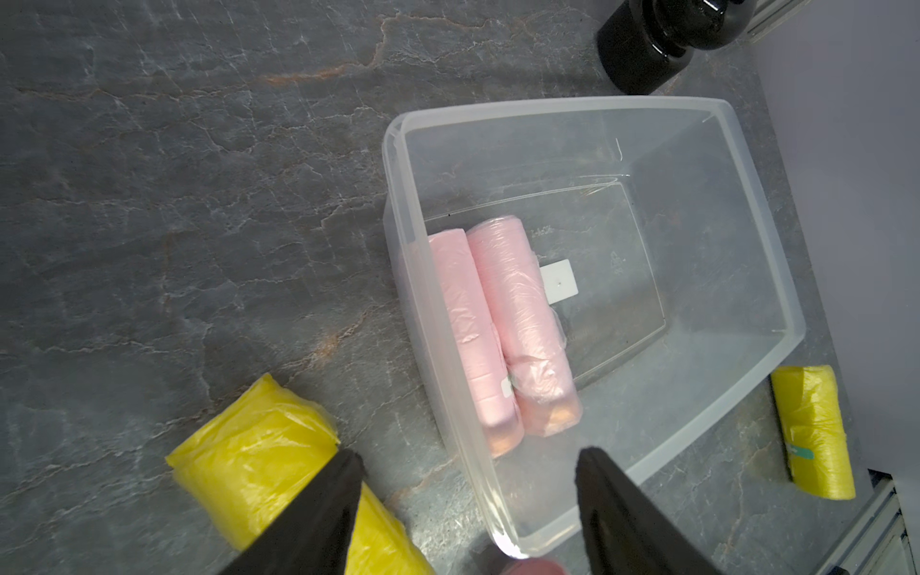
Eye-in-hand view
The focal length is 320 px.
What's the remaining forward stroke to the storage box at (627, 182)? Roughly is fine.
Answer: 28cm
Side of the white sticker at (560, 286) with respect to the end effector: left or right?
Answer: Right
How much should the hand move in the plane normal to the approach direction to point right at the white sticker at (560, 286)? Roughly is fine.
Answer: 9cm right and 4cm down
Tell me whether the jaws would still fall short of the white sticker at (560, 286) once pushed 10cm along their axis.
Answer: Yes
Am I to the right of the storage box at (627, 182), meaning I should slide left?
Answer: No
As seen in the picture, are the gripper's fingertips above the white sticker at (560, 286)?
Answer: No
